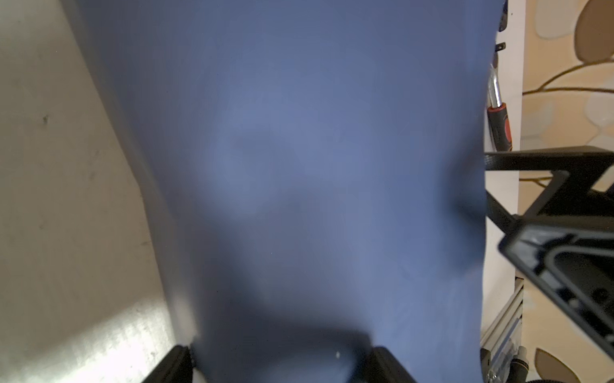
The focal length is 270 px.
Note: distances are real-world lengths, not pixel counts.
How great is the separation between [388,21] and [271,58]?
0.106 feet

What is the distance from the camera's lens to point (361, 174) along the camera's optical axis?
0.073 metres

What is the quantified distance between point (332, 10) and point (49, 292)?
0.126 metres

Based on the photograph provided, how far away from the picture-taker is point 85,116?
94 mm

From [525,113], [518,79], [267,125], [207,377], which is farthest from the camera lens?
[525,113]

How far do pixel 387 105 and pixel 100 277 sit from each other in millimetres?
119

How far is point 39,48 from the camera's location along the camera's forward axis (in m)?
0.086

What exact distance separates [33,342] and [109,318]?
0.024 meters

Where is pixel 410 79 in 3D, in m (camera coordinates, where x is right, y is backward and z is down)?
(0.027, -0.078, -0.028)

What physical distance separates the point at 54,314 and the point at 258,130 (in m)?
0.103

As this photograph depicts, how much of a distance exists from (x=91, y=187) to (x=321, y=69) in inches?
3.73

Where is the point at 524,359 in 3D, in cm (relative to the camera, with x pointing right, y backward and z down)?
(40.3, -52.8, 29.7)

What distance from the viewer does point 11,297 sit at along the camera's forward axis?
8.1cm

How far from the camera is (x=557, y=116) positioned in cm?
49.8

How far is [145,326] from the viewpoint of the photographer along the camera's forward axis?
0.359 feet

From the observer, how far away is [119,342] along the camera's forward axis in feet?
0.337

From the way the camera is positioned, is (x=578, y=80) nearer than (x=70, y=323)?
No

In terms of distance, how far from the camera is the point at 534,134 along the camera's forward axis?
20.50 inches

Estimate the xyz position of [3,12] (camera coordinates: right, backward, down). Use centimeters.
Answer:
(-9.8, -8.1, -5.4)

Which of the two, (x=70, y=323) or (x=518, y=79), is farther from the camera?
(x=518, y=79)

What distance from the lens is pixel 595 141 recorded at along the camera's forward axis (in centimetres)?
47.2

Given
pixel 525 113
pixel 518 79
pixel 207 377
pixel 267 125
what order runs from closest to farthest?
pixel 267 125, pixel 207 377, pixel 518 79, pixel 525 113
